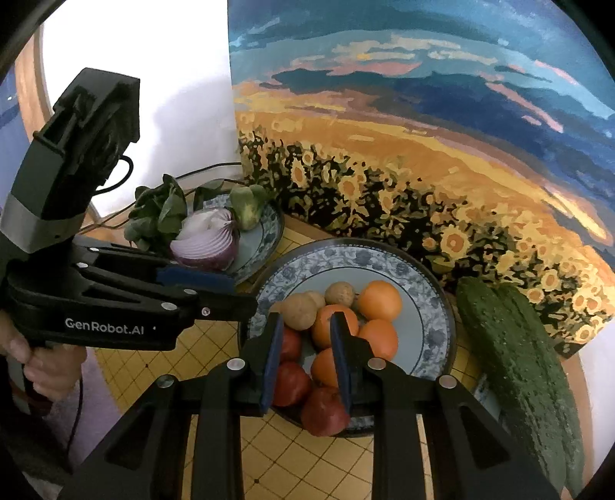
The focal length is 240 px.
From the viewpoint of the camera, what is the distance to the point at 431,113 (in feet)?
0.427

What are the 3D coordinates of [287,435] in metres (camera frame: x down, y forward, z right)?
(0.129, 0.136, -0.015)

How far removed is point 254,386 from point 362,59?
0.702ft

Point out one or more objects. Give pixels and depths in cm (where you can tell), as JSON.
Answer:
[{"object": "fruit plate", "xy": [431, 308], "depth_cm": 18.4}, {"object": "cucumber", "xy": [519, 362]}, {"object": "painting", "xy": [423, 135], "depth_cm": 14.5}, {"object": "yellow grid mat", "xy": [292, 454], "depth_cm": 12.5}]

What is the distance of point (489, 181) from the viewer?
129 millimetres

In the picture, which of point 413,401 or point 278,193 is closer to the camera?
point 413,401

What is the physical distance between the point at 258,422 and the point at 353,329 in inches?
3.99

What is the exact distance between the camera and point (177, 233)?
21.3cm

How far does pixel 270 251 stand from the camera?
0.763ft

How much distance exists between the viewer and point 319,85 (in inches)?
6.62

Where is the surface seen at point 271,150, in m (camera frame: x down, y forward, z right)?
(-0.123, 0.251, -0.043)

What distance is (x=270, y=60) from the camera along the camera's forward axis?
0.569 ft

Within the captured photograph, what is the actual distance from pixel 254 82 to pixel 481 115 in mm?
222

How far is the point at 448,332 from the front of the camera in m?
0.161

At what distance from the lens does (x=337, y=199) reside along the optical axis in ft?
0.778

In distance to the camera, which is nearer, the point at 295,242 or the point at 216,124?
the point at 295,242

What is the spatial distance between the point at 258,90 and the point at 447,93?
190 mm

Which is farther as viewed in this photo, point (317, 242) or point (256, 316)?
point (317, 242)
